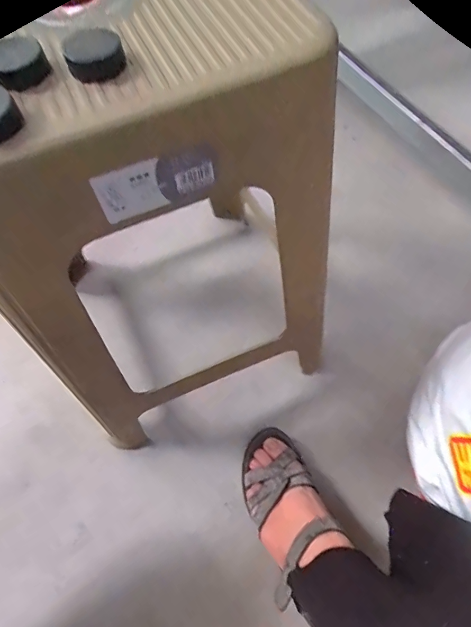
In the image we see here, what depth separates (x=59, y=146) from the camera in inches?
9.02

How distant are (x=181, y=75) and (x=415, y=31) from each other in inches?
32.19

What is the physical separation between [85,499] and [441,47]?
3.395 feet

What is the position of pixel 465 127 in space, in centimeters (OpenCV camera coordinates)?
(45.7, -37.1, 82.9)

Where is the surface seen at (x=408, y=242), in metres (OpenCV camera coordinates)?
(0.236, -0.096, 0.569)

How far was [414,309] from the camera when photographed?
594mm

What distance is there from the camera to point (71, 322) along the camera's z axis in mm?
392

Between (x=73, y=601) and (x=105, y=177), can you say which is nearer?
(x=105, y=177)

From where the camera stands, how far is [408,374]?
24.09 inches

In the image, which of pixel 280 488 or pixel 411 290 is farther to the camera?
pixel 411 290

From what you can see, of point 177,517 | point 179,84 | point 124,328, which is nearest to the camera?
point 179,84

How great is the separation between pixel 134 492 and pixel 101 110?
0.54m

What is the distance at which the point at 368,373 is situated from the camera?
0.62m

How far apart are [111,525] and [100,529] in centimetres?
1.6

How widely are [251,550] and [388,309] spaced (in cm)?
37.9

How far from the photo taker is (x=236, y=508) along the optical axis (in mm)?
572

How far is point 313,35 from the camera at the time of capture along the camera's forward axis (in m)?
0.25

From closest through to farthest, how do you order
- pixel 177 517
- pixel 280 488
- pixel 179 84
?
pixel 179 84 → pixel 280 488 → pixel 177 517

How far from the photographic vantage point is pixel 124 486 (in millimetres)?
612

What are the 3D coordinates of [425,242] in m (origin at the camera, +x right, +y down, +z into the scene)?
(0.257, -0.096, 0.564)

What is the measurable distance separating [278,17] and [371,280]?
0.40 metres

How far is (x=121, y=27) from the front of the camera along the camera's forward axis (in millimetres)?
249

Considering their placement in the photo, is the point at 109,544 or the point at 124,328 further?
the point at 124,328
